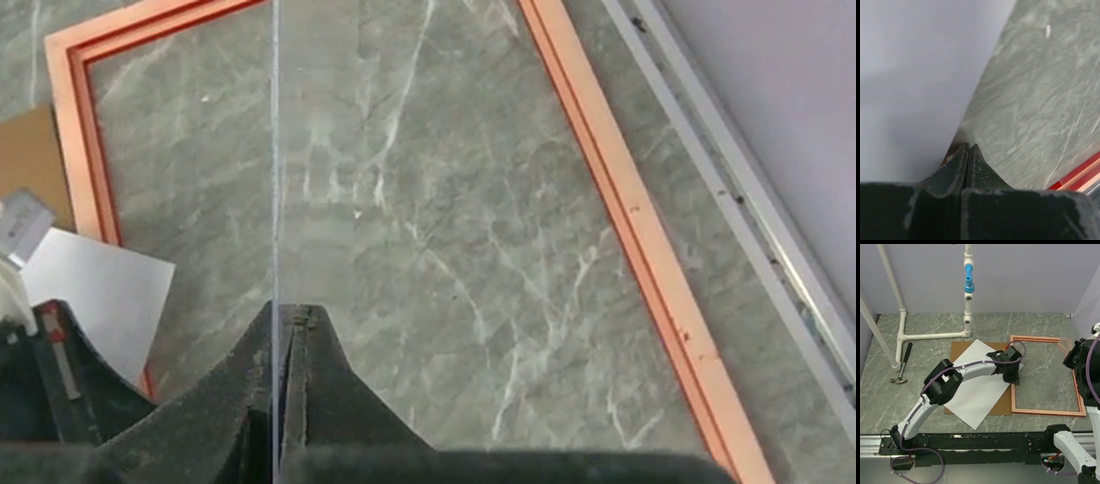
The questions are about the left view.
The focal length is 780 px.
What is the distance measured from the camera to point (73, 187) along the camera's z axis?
48.8 centimetres

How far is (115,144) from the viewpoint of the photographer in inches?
19.91

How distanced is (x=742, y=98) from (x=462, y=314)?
0.726ft

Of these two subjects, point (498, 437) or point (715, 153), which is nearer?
point (498, 437)

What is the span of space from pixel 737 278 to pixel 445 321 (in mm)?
166

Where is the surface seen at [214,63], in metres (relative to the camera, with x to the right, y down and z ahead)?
(-0.148, -0.124, 0.517)

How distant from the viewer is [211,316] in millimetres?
473

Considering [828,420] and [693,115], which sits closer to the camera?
[828,420]

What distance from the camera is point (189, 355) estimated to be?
0.467 metres

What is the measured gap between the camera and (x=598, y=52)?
0.504m

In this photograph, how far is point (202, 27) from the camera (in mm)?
525

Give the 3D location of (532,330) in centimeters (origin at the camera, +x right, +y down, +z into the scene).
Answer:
(5.8, 5.1, 46.3)

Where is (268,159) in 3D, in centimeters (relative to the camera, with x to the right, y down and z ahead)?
(-10.5, -5.4, 49.8)

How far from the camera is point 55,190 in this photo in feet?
1.632

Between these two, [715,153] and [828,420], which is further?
[715,153]

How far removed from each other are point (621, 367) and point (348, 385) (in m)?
0.379

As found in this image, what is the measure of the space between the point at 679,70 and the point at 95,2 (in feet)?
1.338

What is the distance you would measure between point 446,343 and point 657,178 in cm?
16.0

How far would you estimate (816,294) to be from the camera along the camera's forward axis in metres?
0.474

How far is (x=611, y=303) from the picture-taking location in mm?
465

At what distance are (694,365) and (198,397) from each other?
39.6cm
